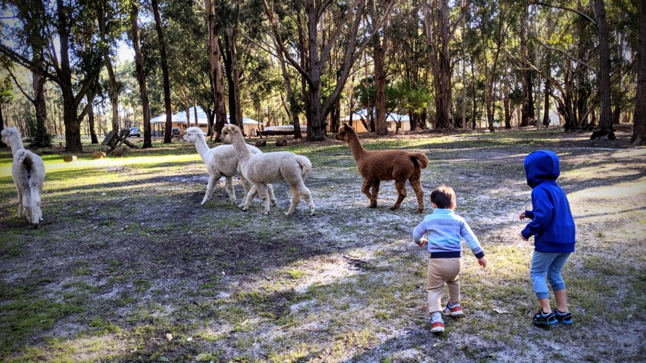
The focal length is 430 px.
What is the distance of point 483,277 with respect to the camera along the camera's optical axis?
14.5ft

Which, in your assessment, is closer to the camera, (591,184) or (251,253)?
(251,253)

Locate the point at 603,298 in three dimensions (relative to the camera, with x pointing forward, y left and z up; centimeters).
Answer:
(382, -251, -105)

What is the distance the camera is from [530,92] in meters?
45.0

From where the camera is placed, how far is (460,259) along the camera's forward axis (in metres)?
3.54

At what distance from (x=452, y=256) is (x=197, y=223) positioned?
483cm

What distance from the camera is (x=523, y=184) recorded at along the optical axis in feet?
31.5

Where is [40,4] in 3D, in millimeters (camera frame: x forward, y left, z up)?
(19922, 13216, 8313)

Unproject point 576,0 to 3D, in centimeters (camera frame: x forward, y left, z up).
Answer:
(2942, -1751, 1250)

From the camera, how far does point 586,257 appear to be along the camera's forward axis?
4.86 m

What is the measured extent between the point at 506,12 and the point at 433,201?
31240mm

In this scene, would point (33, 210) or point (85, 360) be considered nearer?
point (85, 360)

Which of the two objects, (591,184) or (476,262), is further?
(591,184)

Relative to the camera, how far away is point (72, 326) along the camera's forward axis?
143 inches

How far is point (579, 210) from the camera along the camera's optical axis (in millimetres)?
7117

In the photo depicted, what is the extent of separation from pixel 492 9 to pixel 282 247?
31.6 metres

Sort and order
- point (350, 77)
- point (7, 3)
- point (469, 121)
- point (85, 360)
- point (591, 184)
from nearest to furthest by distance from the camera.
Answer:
1. point (85, 360)
2. point (591, 184)
3. point (7, 3)
4. point (350, 77)
5. point (469, 121)

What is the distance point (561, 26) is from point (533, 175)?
4179cm

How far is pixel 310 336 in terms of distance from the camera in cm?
336

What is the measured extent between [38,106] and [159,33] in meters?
10.7

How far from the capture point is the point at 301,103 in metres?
31.5

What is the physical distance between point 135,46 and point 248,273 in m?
27.0

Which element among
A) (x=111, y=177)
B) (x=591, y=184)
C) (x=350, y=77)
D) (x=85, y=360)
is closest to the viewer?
(x=85, y=360)
